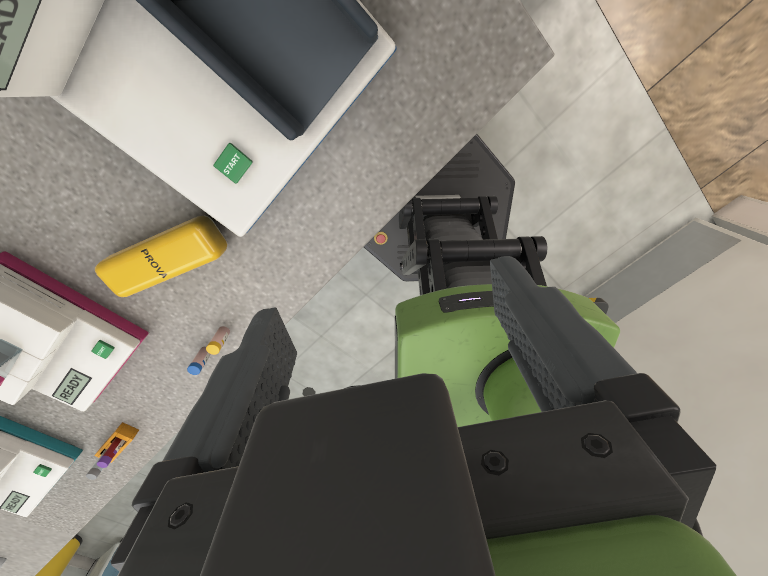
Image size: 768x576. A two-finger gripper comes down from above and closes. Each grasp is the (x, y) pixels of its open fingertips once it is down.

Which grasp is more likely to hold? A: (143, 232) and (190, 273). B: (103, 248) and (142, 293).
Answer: A

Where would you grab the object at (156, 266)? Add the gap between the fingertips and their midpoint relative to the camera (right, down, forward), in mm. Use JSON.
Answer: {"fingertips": [[147, 229], [184, 276]], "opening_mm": 80, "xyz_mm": [-315, -50, 503]}

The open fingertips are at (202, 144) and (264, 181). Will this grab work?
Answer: Yes

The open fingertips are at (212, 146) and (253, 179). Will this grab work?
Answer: Yes

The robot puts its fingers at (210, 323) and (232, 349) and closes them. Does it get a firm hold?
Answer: Yes

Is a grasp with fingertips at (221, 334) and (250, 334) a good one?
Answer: No

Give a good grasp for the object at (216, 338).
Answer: [[208, 331], [231, 342]]

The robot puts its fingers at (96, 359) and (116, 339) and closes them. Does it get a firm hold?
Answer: Yes

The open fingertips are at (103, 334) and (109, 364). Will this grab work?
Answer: No

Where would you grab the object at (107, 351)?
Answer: [[79, 346], [127, 351]]

